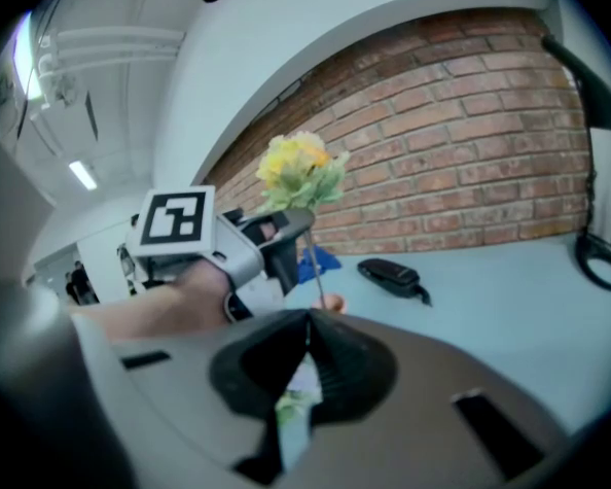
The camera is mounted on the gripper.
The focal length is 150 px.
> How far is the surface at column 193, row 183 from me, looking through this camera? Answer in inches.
About 39.5 inches.
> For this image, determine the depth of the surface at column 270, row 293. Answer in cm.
About 13.2 centimeters.
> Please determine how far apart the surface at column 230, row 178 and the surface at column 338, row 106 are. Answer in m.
About 0.748 meters.
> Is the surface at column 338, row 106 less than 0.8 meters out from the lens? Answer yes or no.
Yes.
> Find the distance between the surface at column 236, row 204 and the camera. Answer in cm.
About 92.1 centimeters.
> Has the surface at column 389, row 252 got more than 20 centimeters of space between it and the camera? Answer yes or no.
Yes.
